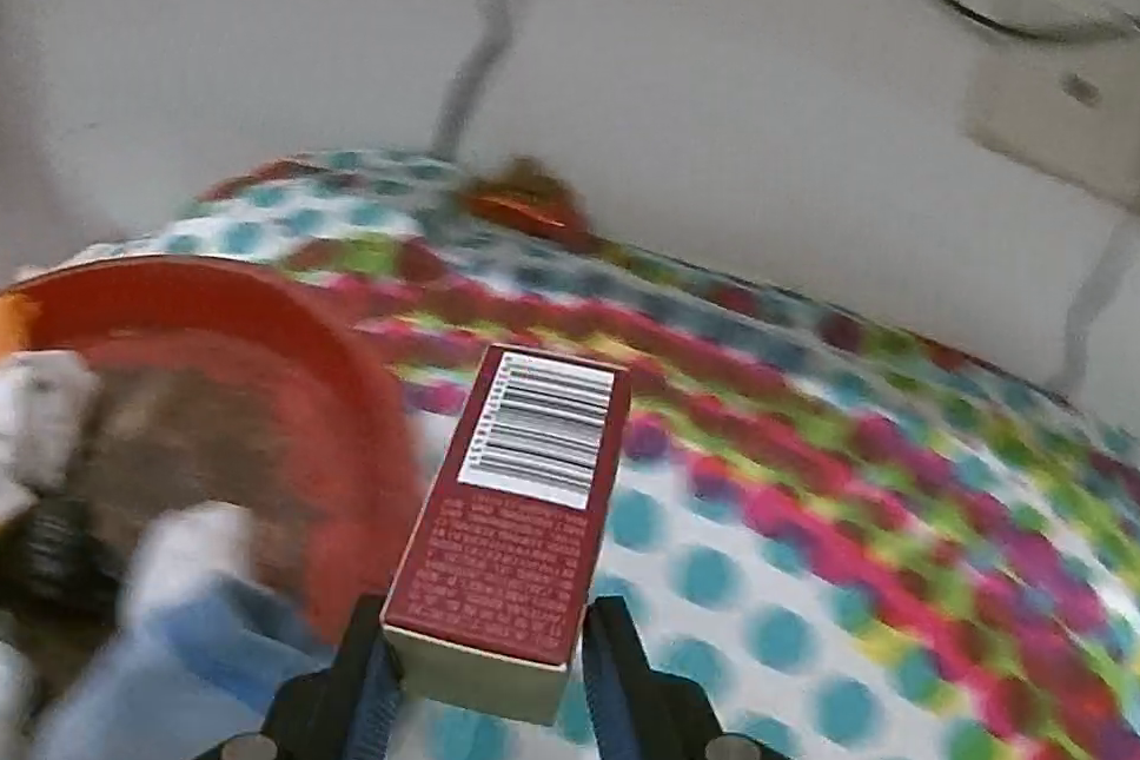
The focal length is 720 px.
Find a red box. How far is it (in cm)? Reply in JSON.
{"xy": [484, 609], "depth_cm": 10.2}
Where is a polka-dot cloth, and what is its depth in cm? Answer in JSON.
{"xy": [902, 567], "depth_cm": 25.4}
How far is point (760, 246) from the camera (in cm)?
36.4
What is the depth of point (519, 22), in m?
0.36
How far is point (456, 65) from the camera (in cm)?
39.5
